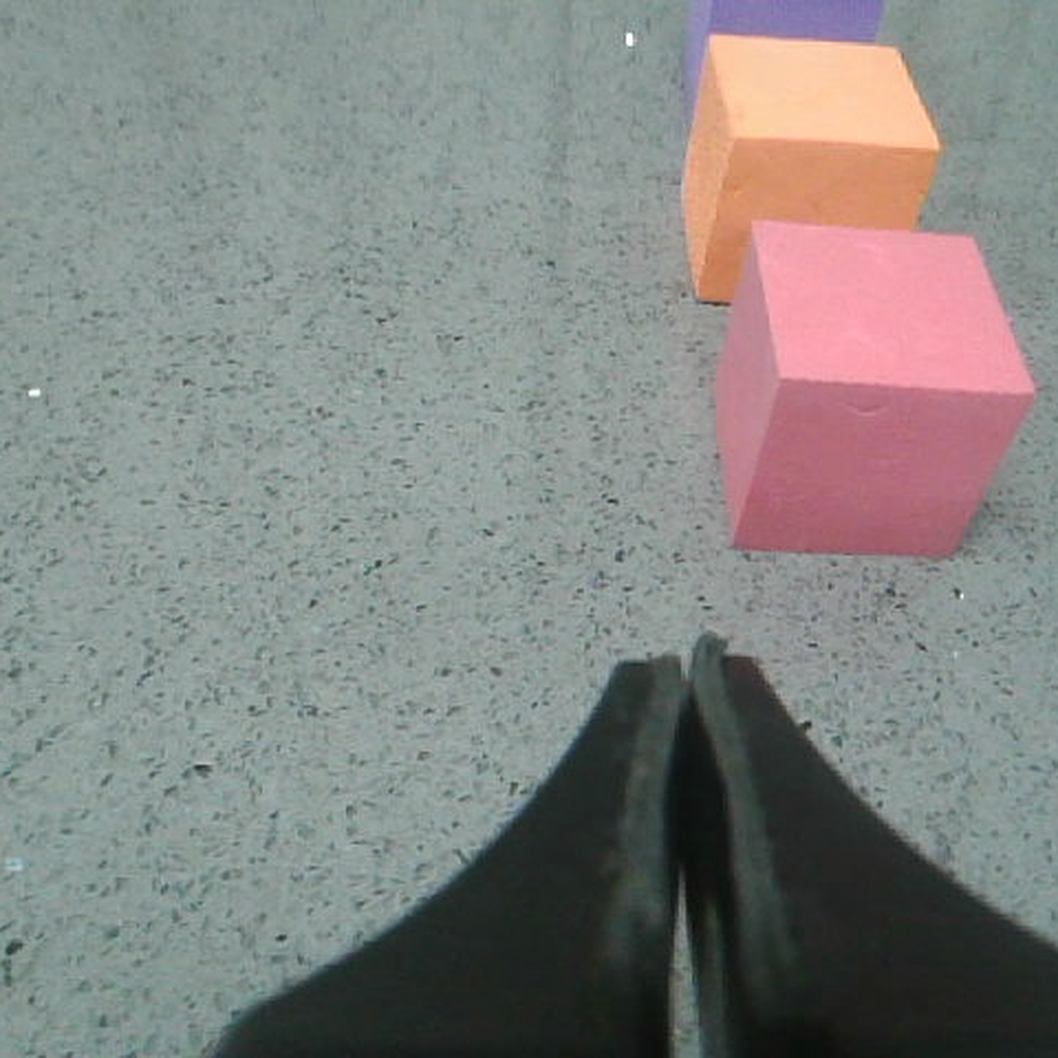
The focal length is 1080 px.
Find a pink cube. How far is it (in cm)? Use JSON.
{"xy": [873, 386], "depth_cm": 23.9}
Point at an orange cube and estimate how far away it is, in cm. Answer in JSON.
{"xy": [810, 131], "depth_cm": 30.8}
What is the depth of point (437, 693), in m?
0.239
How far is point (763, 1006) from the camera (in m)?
0.064
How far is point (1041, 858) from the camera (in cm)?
23.2
